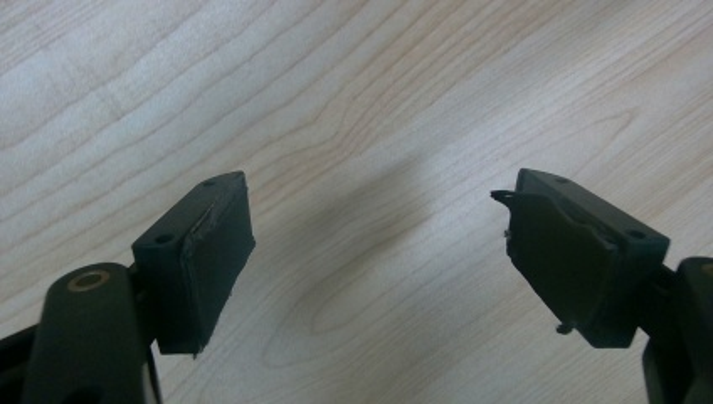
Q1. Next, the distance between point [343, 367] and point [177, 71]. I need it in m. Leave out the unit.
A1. 0.123

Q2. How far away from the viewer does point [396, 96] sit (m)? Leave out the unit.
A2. 0.133

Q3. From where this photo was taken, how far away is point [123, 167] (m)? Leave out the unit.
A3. 0.124

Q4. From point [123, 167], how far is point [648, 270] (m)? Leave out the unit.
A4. 0.148

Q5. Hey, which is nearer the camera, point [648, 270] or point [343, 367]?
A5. point [648, 270]

